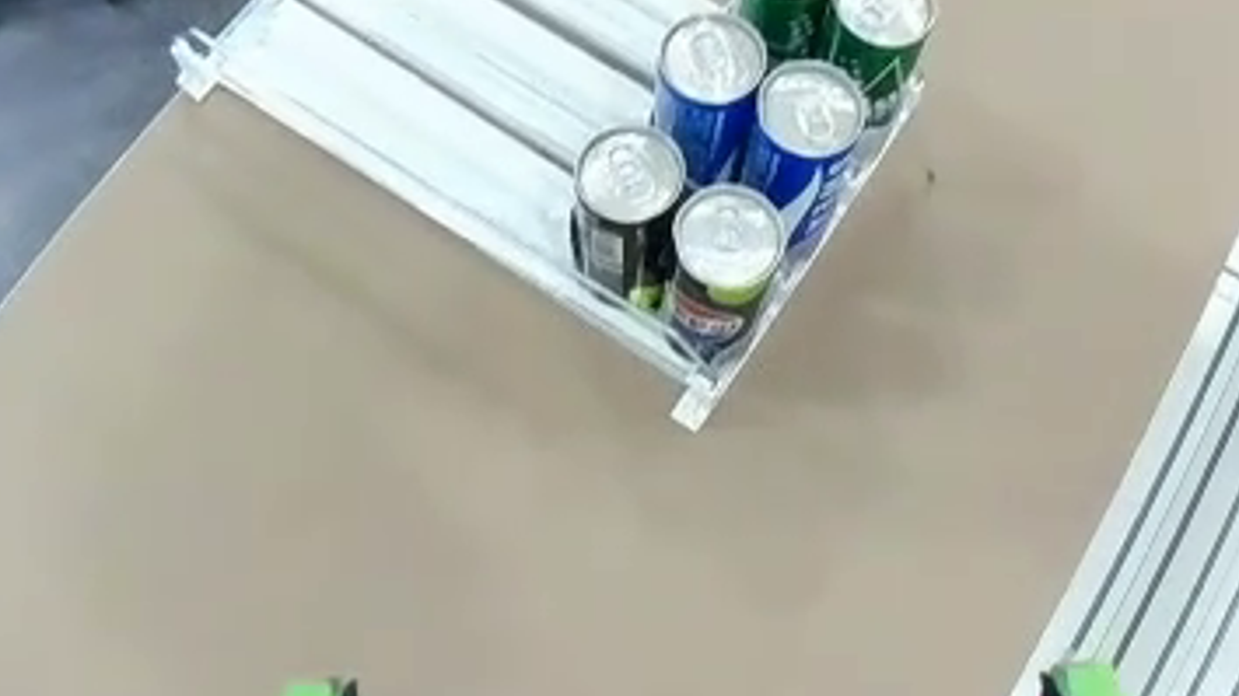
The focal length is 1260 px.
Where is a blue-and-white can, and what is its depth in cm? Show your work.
Location: (813, 110)
Opposite edges: (754, 136), (846, 170)
Apparent size = √((846 - 754)² + (170 - 136)²) = 98 px
Actual size ≈ 4.7 cm
Distance from the camera = focal length × actual size / apparent size = 1260 × 4.7 / 98 = 60.4 cm
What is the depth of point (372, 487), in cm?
64.8
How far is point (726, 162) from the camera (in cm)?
63.9
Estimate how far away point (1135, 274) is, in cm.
73.0
